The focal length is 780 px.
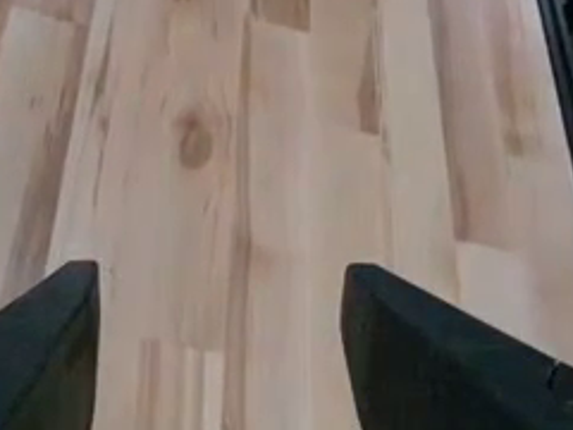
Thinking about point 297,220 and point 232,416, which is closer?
point 232,416

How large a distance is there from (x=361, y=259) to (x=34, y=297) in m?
0.34

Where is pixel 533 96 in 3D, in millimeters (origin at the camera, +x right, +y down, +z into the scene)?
(160, -79, 534)

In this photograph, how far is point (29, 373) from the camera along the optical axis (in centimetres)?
6.9

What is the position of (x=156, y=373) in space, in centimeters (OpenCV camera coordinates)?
(-5.8, 7.0, 34.4)

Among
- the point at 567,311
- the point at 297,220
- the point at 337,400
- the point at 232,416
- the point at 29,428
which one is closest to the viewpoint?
the point at 29,428

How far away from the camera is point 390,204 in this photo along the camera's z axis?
1.453 feet

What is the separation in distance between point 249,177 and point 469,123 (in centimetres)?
16.2

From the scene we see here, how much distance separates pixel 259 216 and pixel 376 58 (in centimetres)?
14.7

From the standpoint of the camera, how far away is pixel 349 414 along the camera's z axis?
14.86 inches

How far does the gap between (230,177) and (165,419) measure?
12.9 centimetres

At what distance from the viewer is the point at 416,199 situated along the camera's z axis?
452 mm

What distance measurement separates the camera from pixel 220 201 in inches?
15.59

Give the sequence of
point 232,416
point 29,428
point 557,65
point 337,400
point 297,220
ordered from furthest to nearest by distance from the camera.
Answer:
point 557,65, point 297,220, point 337,400, point 232,416, point 29,428

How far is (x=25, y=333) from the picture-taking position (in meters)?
0.08

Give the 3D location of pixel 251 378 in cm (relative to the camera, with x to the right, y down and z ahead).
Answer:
(-1.7, 7.5, 36.3)

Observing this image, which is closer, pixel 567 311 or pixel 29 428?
pixel 29 428

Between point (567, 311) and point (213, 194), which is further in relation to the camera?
point (567, 311)

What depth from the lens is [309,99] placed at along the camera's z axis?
45.1 centimetres

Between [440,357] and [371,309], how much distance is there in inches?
0.65

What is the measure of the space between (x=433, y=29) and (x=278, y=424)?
28.9cm

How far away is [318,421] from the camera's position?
0.37 metres

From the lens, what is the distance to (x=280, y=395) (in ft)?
1.20
